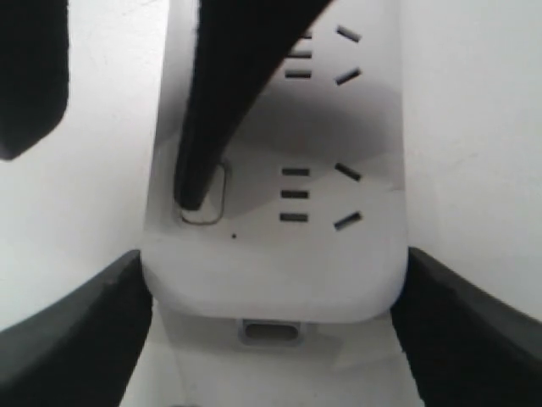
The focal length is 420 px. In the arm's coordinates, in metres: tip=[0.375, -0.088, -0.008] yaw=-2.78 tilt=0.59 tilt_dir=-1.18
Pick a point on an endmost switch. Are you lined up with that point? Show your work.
Endmost switch: at (217, 208)
Where the gripper would land: (275, 295)
Offset right in the picture ≈ -0.014 m
Offset up in the picture ≈ 0.021 m
Picture right, in the arm's axes = (cos(yaw), sin(yaw)) = (cos(-2.78), sin(-2.78)) = (-0.935, -0.354)
Picture up, in the arm's axes = (-sin(yaw), cos(yaw)) = (0.354, -0.935)
Move = offset right · picture right + offset up · picture up = -0.014 · (-0.935, -0.354) + 0.021 · (0.354, -0.935) = (0.021, -0.015) m
Goal = tip + move = (0.375, -0.088) + (0.021, -0.015) = (0.396, -0.103) m
Distance to move = √(0.021² + (-0.015)²) = 0.026 m
Lined up (within 0.02 m)? 0.026 ≥ 0.02, so no
